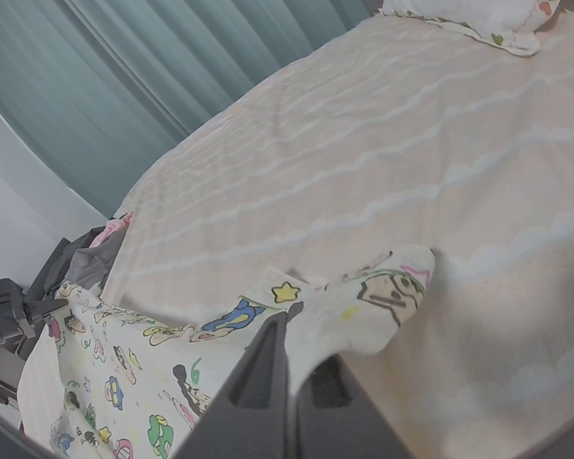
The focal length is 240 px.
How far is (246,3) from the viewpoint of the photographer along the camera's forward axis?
87.1cm

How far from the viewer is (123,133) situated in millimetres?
1480

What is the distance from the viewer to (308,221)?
253 millimetres

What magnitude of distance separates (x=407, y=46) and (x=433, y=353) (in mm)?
504

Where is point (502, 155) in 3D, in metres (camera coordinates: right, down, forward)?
(0.174, -0.052, 0.149)

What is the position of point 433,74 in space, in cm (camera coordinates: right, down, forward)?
(20.8, -20.6, 26.3)

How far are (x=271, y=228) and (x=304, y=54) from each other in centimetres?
120.7

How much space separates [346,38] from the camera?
65.5 cm

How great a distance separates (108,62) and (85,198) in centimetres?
155.9

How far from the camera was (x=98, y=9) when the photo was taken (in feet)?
2.659

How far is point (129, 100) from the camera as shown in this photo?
1281mm

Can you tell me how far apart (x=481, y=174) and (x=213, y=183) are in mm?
464

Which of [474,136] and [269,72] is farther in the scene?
[269,72]

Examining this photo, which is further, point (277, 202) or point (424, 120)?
point (277, 202)

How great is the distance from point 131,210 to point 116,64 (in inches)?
40.66

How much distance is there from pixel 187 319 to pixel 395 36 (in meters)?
0.674

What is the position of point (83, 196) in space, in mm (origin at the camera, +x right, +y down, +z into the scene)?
(-2088, -260, 2030)

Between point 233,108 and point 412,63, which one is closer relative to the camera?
point 412,63

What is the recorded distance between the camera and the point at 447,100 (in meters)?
0.221

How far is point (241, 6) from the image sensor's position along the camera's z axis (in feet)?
2.903

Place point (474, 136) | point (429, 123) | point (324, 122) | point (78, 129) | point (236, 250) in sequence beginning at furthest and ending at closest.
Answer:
point (78, 129) → point (324, 122) → point (236, 250) → point (429, 123) → point (474, 136)

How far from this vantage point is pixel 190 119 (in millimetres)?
1401

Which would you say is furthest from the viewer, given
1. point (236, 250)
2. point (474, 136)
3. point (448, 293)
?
point (236, 250)
